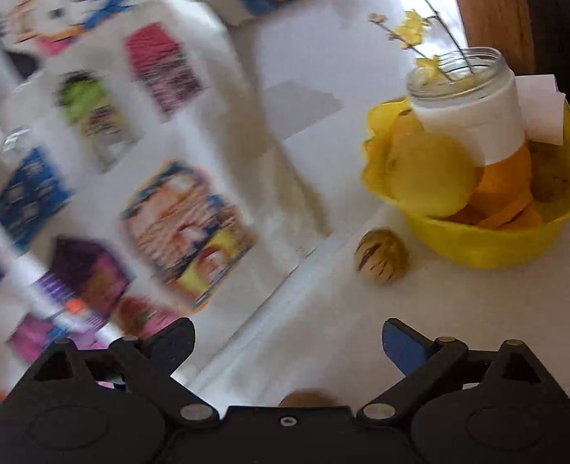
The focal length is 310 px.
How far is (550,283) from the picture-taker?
19.3cm

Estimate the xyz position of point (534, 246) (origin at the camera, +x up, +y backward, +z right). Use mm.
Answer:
(-8, -187, 196)

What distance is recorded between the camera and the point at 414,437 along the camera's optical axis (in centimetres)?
4.3

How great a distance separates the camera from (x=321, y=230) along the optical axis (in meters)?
0.31

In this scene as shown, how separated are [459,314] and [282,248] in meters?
0.17

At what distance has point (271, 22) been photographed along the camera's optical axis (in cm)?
19.9

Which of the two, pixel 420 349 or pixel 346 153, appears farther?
pixel 346 153

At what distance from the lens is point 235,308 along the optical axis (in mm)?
266

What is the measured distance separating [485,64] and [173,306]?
29.1 cm

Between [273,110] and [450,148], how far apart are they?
0.14m

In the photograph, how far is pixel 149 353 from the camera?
87 millimetres

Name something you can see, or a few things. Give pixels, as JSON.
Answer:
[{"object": "glass jar", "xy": [466, 105]}]

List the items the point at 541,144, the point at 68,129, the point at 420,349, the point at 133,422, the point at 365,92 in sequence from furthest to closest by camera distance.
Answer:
the point at 365,92
the point at 541,144
the point at 68,129
the point at 420,349
the point at 133,422

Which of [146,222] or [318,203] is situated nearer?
[146,222]

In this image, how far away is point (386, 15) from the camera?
218mm

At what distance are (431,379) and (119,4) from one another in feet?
0.77

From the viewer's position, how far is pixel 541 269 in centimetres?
20.4

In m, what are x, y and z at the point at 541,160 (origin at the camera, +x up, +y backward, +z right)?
(0.068, -0.202, 0.228)
